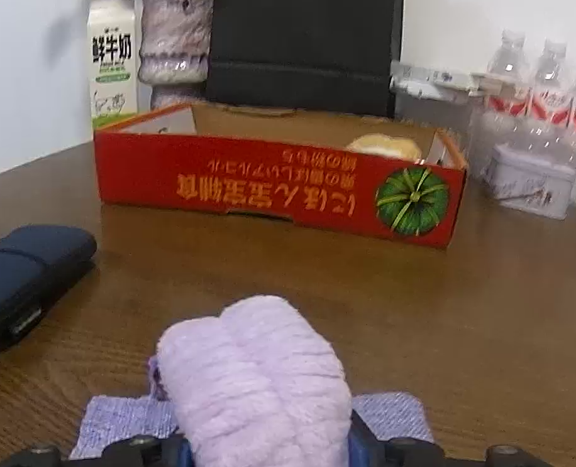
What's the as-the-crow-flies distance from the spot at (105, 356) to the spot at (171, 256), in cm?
12 centimeters.
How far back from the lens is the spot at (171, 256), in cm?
33 centimeters.
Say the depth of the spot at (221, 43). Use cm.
61 centimeters.
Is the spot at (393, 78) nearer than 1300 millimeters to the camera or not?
Yep.
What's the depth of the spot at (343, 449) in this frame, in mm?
106 millimeters.
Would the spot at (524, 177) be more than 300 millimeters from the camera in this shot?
Yep.
